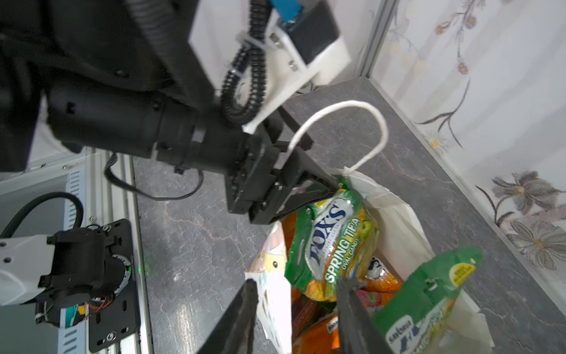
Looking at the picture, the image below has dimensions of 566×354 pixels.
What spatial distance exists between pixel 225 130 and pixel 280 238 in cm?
9.7

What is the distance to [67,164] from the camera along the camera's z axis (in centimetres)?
52.5

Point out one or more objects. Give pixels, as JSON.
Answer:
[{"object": "green packet", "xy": [424, 302]}]

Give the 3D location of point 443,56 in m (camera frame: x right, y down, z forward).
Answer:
(0.379, -0.265, 0.473)

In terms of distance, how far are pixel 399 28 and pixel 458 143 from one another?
325 mm

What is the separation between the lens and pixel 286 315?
0.565ft

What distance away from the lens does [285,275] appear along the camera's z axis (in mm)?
184

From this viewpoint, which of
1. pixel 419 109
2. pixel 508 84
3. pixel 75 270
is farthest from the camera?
pixel 419 109

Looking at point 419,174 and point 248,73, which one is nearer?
point 248,73

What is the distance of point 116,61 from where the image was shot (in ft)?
0.344

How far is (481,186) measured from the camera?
19.42 inches

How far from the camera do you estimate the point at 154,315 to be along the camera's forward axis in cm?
40.1

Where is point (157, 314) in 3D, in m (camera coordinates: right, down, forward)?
(-0.220, 0.226, 0.402)

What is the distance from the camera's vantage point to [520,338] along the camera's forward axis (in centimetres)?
37.4

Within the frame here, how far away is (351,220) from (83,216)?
0.542 metres

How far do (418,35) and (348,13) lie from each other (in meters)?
0.185

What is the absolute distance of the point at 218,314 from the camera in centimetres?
40.0

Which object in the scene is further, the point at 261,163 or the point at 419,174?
the point at 419,174
